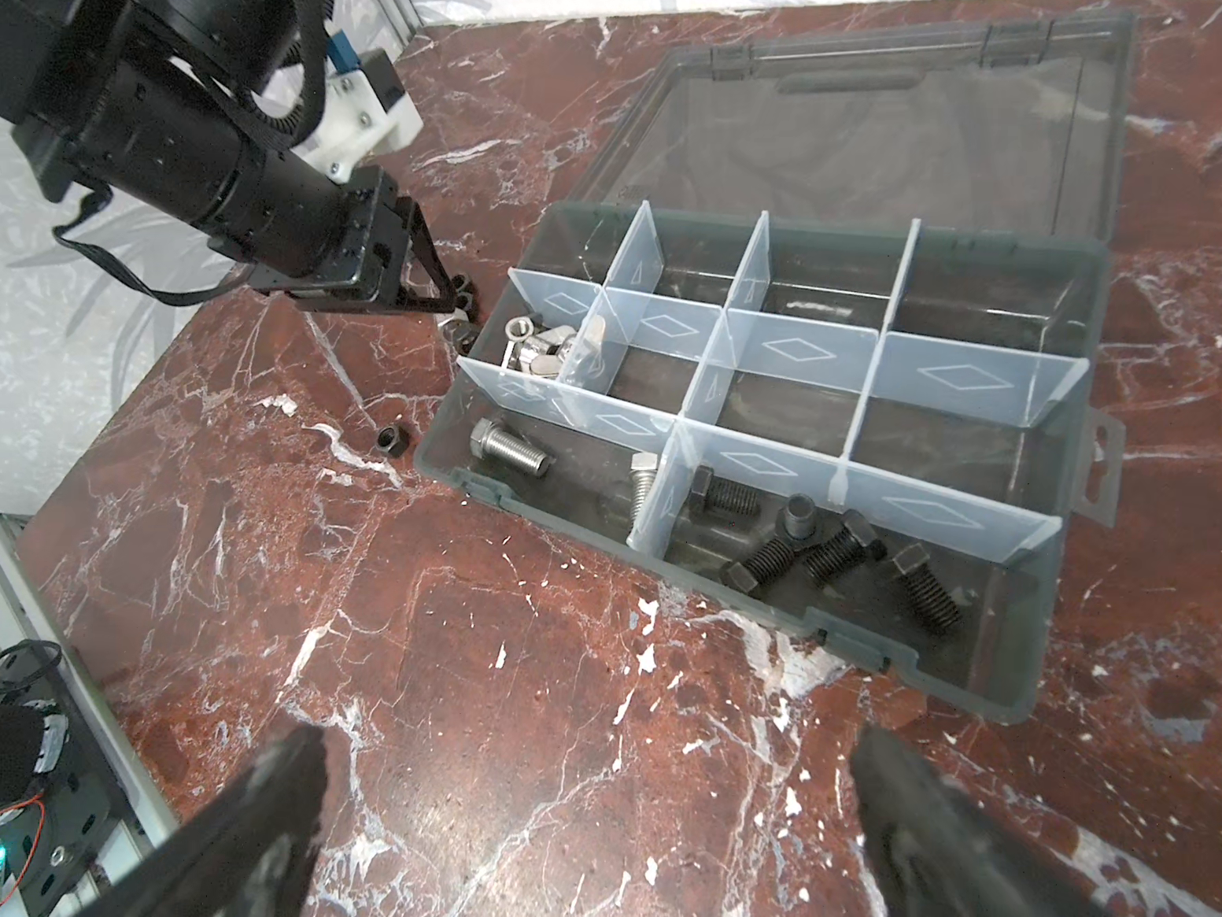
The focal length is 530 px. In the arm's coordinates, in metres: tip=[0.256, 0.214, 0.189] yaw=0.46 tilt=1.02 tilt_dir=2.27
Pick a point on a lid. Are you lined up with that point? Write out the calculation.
Lid: pixel (946, 124)
Spot straight below the gripper: (715, 759)
Error right in the image ≈ 0.188 m
Error up in the image ≈ 0.332 m
Image right, in the arm's axes = (cos(yaw), sin(yaw)) = (cos(0.46), sin(0.46)) = (0.896, 0.444)
Image up, in the arm's axes = (-sin(yaw), cos(yaw)) = (-0.444, 0.896)
Move = error right · image right + error up · image up = 0.188 · (0.896, 0.444) + 0.332 · (-0.444, 0.896) = (0.021, 0.381) m
Goal = tip + move = (0.256, 0.214) + (0.021, 0.381) = (0.277, 0.595) m
Distance to move = √(0.021² + 0.381²) = 0.382 m
Lined up (within 0.02 m)? 0.382 ≥ 0.02, so no
